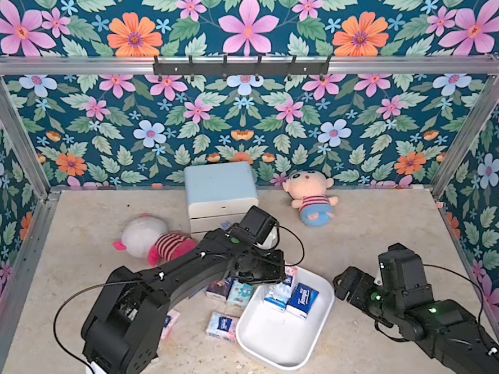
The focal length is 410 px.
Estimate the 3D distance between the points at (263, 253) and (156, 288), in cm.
32.7
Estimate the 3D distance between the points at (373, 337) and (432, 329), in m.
0.385
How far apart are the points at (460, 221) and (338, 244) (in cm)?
36.4
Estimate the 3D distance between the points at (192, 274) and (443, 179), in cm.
94.1
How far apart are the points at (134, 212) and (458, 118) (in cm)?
91.6
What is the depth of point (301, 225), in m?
1.128
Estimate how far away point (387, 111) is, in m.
1.070
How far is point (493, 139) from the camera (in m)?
1.023
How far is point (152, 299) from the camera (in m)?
0.537
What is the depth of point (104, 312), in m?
0.558
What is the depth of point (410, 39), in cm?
91.6
